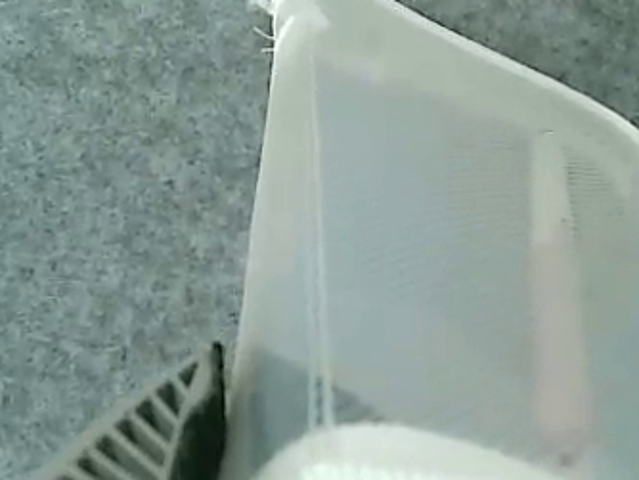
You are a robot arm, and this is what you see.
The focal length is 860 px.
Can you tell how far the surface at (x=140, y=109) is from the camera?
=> I'd say 25.4 cm.
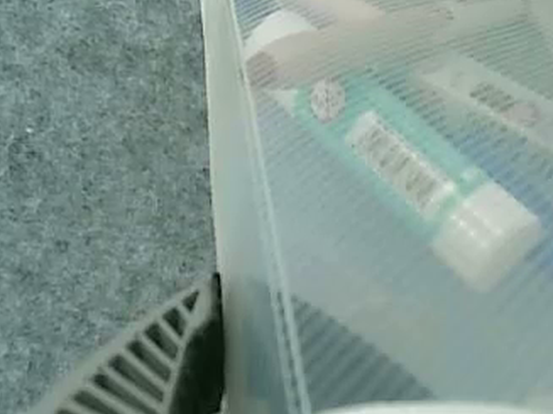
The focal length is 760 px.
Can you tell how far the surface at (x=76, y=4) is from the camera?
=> I'd say 23.4 cm.
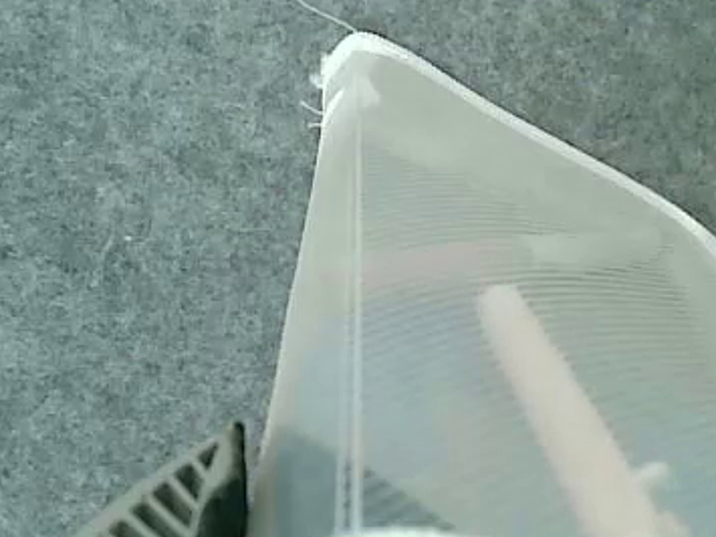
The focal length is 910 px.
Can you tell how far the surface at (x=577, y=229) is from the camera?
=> I'd say 26.7 cm.
